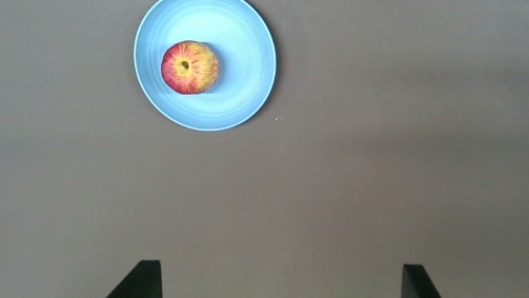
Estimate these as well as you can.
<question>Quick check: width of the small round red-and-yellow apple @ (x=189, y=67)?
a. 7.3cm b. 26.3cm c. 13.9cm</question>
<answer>a. 7.3cm</answer>
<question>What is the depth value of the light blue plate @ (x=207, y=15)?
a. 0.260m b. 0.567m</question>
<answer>b. 0.567m</answer>
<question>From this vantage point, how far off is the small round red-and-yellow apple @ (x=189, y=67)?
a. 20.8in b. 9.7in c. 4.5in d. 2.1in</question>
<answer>a. 20.8in</answer>
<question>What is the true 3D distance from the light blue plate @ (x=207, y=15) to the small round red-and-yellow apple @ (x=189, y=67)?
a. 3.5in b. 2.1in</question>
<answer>a. 3.5in</answer>
